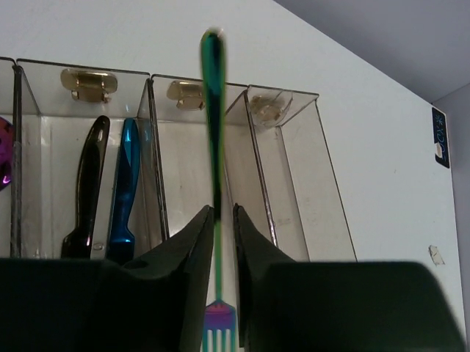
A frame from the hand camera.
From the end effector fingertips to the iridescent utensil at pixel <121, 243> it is 111 mm.
